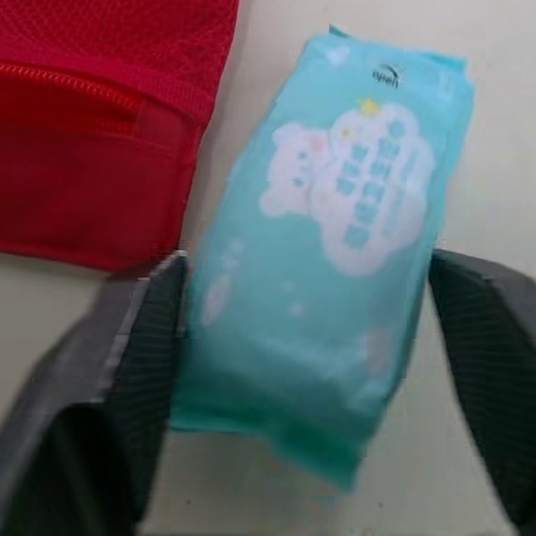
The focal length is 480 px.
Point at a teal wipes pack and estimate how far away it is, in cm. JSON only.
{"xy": [313, 255], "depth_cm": 8.9}
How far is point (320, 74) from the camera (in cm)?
11.2
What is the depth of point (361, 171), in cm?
9.8
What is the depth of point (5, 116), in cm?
11.8
